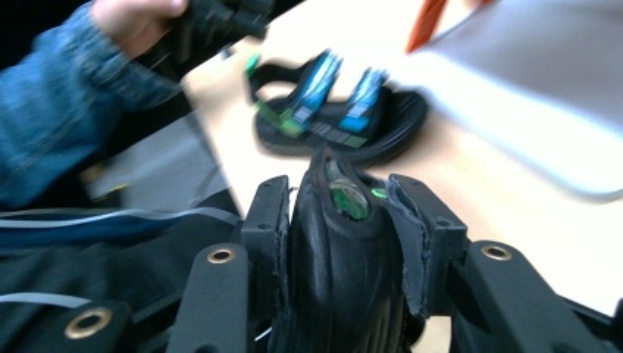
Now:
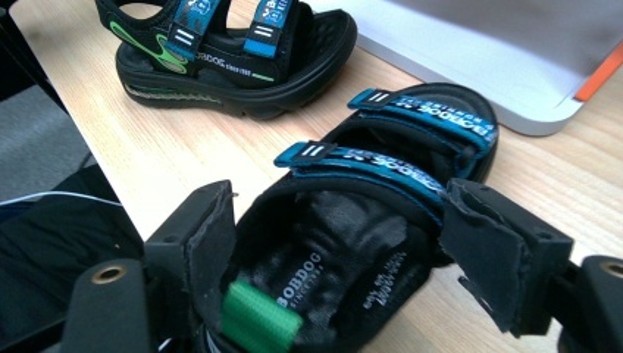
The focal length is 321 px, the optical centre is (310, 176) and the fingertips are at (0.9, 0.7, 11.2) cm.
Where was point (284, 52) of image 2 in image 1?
[369, 127]
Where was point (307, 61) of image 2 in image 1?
[387, 131]
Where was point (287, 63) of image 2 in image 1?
[371, 134]
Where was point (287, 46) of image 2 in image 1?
[371, 122]
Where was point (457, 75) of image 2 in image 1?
[524, 143]
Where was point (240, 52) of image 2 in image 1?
[336, 127]
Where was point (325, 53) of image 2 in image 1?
[402, 127]
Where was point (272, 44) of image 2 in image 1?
[360, 122]
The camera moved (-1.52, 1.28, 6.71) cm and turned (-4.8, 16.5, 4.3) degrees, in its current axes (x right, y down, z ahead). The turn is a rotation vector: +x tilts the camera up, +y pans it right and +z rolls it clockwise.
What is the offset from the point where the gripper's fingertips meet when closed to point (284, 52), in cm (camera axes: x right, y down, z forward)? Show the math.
In image 1: (369, 127)
Lens distortion: small
Corrected for the turn = (369, 127) rotated by (4.8, -16.5, -4.3) degrees = (271, 99)
Disparity in y = 99 - 52 = 47 px
Pixels from centre = 99 - 176 = -77 px
Depth = (focal length * move down - pixels from centre * move ahead) / disparity = (321 * 1.28 - (-77) * 6.71) / 47 = (410.88 - (-516.67)) / 47 = 927.55 / 47 = 19.7 cm
Right of the camera = (x - centre x) * depth / focal length = (284 - 310) * 19.7 / 321 = -1.6 cm
Down from the camera = (y - centre y) * depth / focal length = (52 - 176) * 19.7 / 321 = -7.6 cm
From the fingertips = (right, down, depth) - fingertips = (-1.6, -7.6, 19.7) - (0.9, 0.7, 11.2) = (-2.5, -8.3, 8.5) cm
Would the fingertips close on that exact spot? no
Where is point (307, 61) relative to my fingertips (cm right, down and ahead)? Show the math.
In image 1: (387, 131)
Lens distortion: small
Corrected for the turn = (387, 131) rotated by (4.8, -16.5, -4.3) degrees = (289, 102)
Disparity in y = 102 - 61 = 41 px
Pixels from centre = 102 - 176 = -74 px
Depth = (focal length * move down - pixels from centre * move ahead) / disparity = (321 * 1.28 - (-74) * 6.71) / 41 = (410.88 - (-496.54)) / 41 = 907.42 / 41 = 22.1 cm
Right of the camera = (x - centre x) * depth / focal length = (307 - 310) * 22.1 / 321 = -0.2 cm
Down from the camera = (y - centre y) * depth / focal length = (61 - 176) * 22.1 / 321 = -7.9 cm
From the fingertips = (right, down, depth) - fingertips = (-0.2, -7.9, 22.1) - (0.9, 0.7, 11.2) = (-1.1, -8.6, 10.9) cm
Would the fingertips close on that exact spot? no
